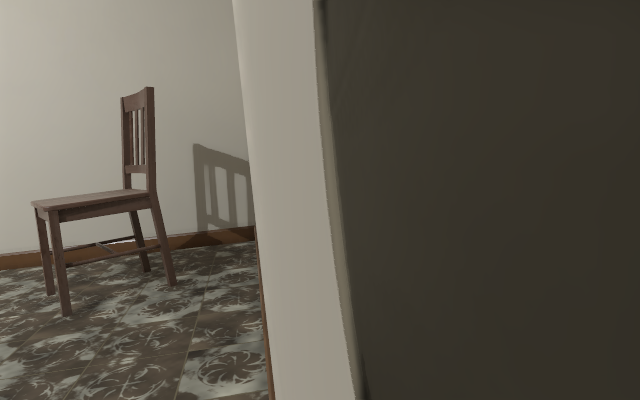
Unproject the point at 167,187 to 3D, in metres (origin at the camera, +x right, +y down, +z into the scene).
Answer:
(-0.964, -0.079, 2.846)

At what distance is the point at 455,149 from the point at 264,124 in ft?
1.014

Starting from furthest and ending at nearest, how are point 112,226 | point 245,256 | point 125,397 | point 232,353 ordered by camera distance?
point 112,226 → point 245,256 → point 232,353 → point 125,397

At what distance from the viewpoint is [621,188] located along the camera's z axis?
202 mm

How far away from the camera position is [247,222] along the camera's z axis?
2.953 m

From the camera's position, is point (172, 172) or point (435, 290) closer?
point (435, 290)

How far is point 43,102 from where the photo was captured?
105.29 inches

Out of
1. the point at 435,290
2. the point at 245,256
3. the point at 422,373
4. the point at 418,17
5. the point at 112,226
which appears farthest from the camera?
the point at 112,226

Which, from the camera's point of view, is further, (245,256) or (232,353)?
(245,256)

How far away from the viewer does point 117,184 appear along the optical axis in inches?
110.09

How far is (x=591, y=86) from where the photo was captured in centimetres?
21.3

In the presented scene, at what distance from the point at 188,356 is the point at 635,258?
54.35 inches

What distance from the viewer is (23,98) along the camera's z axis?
2.655m

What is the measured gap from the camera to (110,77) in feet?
8.912

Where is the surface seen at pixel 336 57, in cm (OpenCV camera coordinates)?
(2.8, -23.9, 75.5)

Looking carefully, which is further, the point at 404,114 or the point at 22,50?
the point at 22,50

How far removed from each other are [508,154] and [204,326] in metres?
1.501

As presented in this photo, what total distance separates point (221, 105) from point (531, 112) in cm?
273.8

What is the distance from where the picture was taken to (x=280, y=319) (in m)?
0.099

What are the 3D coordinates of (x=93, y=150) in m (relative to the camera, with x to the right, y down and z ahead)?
(-1.383, -0.302, 2.750)

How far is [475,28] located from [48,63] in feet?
9.775

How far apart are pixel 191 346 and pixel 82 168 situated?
1792 millimetres

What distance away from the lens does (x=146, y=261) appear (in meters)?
2.398
